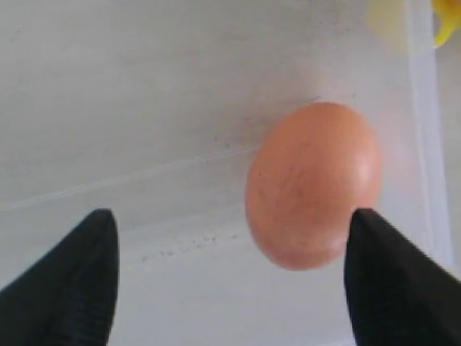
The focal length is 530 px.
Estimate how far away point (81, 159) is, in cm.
19.7
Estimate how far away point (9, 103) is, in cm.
18.7
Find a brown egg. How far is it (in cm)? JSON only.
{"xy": [317, 168], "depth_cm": 16.0}
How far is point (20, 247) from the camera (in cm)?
20.7
